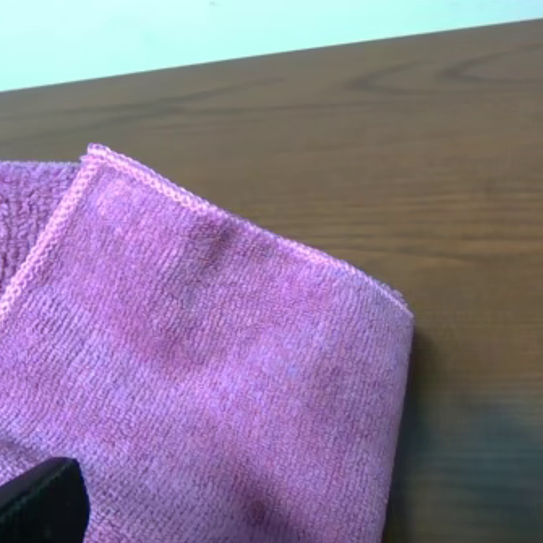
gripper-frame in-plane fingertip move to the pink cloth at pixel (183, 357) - Left 4.3 cm / down 2.3 cm.
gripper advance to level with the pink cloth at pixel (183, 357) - 7.5 cm.
